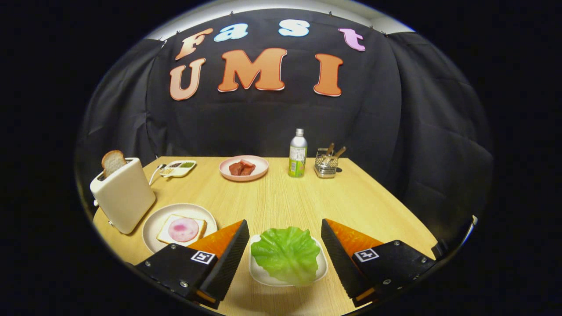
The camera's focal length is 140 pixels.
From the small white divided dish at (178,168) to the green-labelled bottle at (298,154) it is 50.9 cm.
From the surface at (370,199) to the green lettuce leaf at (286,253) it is 34.0 cm.
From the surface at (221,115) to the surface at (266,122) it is 26.5 cm.
